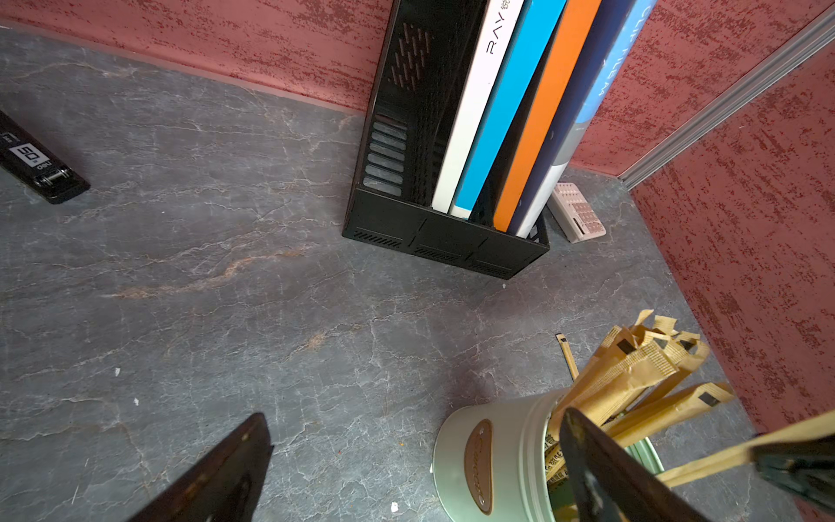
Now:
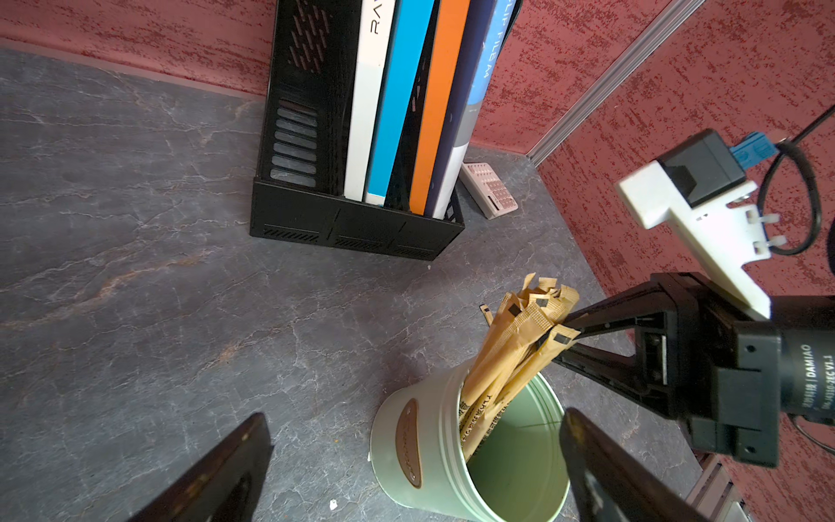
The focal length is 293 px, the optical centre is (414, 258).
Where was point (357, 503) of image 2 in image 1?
[416, 512]
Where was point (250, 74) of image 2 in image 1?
[353, 91]
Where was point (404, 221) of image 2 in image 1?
[486, 236]
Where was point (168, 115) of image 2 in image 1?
[287, 126]
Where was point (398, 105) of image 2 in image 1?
[501, 122]
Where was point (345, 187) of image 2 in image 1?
[434, 199]
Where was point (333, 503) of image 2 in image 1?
[394, 505]
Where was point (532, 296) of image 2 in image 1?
[649, 335]
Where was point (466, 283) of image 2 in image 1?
[542, 308]
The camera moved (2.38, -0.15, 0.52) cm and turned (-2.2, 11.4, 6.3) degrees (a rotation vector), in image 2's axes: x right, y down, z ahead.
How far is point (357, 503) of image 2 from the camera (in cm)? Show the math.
Same point in image 1: (416, 512)
Lens distortion: small, but non-square pixels can throw off triangulation
Depth by eye ≈ 27.2 cm
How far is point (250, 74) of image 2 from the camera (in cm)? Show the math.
Same point in image 1: (353, 91)
Lens distortion: small, but non-square pixels can throw off triangulation
Depth by eye ≈ 44.0 cm
